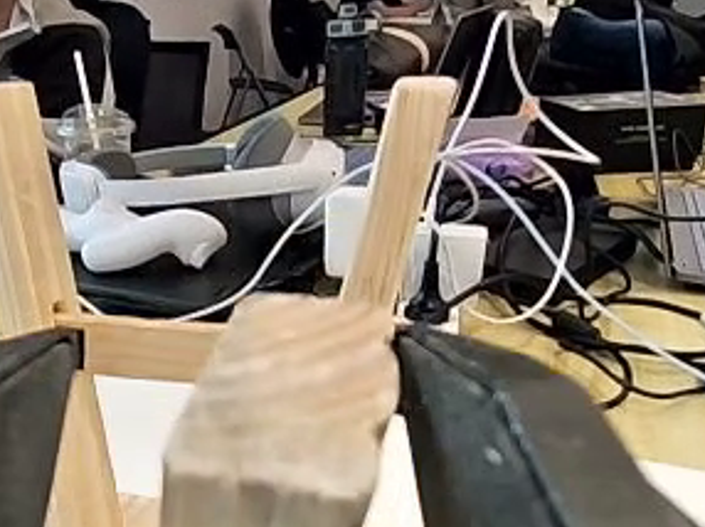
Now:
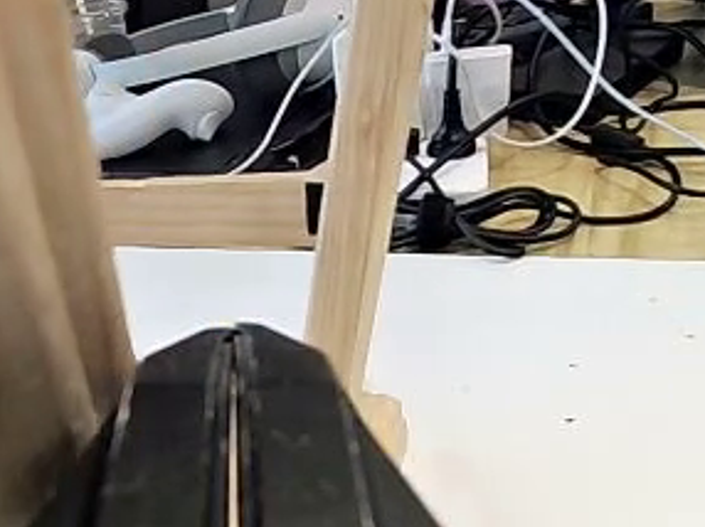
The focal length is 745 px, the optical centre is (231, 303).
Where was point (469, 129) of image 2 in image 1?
[445, 299]
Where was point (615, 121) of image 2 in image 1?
[572, 308]
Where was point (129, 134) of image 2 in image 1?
[127, 250]
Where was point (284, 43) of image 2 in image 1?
[280, 188]
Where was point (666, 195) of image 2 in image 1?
[618, 390]
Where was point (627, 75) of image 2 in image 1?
[586, 264]
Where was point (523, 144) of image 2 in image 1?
[492, 319]
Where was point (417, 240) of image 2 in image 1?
hidden
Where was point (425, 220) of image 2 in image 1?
hidden
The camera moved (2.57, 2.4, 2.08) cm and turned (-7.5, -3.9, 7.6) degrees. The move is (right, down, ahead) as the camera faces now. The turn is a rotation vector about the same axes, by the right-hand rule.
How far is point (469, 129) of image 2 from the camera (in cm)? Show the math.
Match in image 1: (445, 299)
Lens distortion: small
Corrected for the turn = (445, 299) rotated by (7.5, 3.9, -7.6) degrees = (495, 167)
Shift in y = 167 - 129 = 38 px
Pixels from centre = 167 - 303 = -136 px
Depth = (focal length * move down - pixels from centre * move ahead) / shift = (745 * 2.4 - (-136) * 2.08) / 38 = (1788 - (-282.88)) / 38 = 2070.88 / 38 = 54.5 cm
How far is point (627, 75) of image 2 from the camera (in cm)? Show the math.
Match in image 1: (586, 264)
Lens distortion: small
Corrected for the turn = (586, 264) rotated by (7.5, 3.9, -7.6) degrees = (643, 109)
Shift in y = 109 - 75 = 34 px
Pixels from centre = 109 - 303 = -194 px
Depth = (focal length * move down - pixels from centre * move ahead) / shift = (745 * 2.4 - (-194) * 2.08) / 34 = (1788 - (-403.52)) / 34 = 2191.52 / 34 = 64.5 cm
